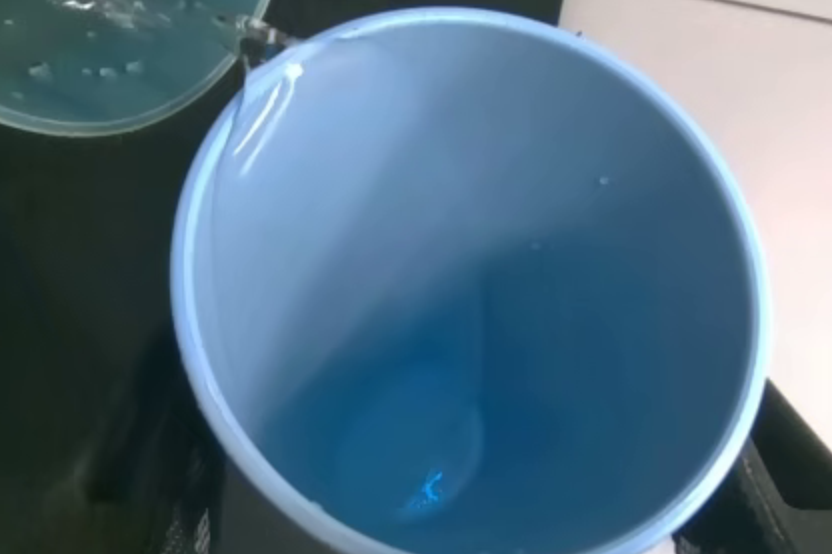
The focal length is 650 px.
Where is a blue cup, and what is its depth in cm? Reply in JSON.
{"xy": [539, 165], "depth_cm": 10.6}
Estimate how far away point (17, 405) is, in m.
0.23
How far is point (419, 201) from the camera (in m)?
0.11
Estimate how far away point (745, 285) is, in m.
0.08
